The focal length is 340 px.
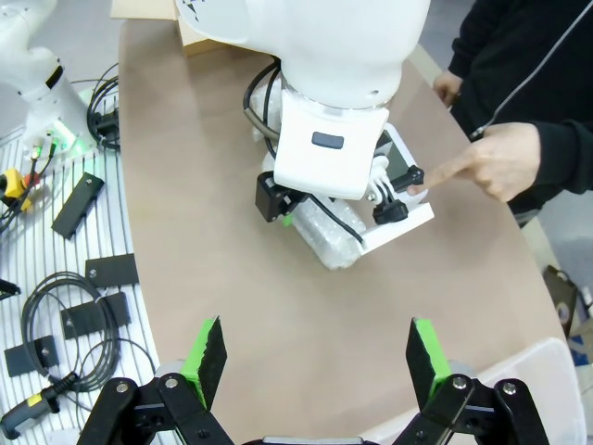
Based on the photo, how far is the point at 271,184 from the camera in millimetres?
325

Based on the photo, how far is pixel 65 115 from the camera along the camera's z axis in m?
0.608

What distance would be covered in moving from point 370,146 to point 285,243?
0.855 ft

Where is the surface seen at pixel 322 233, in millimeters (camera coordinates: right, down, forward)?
(30, 4, 391)

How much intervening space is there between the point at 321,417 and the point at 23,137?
0.848 meters

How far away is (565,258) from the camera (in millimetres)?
1506

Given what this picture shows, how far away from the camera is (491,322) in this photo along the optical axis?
1.415 feet

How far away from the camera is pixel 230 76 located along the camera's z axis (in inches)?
22.97

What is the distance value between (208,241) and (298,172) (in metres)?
0.270

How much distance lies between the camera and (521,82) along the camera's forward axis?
466 mm

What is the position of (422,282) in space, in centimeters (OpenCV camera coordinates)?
(17.7, 7.4, 45.1)

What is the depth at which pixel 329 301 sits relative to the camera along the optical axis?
0.437 meters

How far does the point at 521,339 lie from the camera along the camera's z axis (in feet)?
1.381

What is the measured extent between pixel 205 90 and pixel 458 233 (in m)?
0.502

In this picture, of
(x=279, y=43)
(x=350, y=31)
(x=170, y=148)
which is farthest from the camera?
(x=170, y=148)

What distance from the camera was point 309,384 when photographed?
1.296 feet

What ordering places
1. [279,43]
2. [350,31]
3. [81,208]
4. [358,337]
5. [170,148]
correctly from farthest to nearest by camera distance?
1. [81,208]
2. [170,148]
3. [358,337]
4. [279,43]
5. [350,31]

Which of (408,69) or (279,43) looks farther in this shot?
(408,69)

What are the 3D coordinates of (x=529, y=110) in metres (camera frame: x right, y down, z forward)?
(0.415, -0.213, 0.472)

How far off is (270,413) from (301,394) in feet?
0.155

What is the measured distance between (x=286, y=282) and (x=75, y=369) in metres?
0.420

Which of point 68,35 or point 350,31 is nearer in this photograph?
point 350,31
